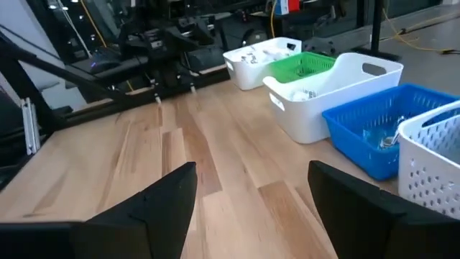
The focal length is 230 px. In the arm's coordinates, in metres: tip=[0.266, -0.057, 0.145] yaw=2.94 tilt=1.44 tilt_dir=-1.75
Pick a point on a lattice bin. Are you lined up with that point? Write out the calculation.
Lattice bin: at (435, 162)
Where the gripper would land, going straight down: below the image
Error right in the image ≈ 0.138 m
Error up in the image ≈ 0.065 m
Image right, in the arm's axes = (cos(yaw), sin(yaw)) = (cos(2.94), sin(2.94)) = (-0.980, 0.200)
Image up, in the arm's axes = (-sin(yaw), cos(yaw)) = (-0.200, -0.980)
Move = error right × image right + error up × image up = 0.138 × (-0.980, 0.200) + 0.065 × (-0.200, -0.980) = (-0.148, -0.036) m
Goal = tip + move = (0.266, -0.057) + (-0.148, -0.036) = (0.118, -0.093) m
Length of the move = √((-0.148)² + (-0.036)²) = 0.152 m
Lined up (within 0.02 m)? 0.152 ≥ 0.02, so no
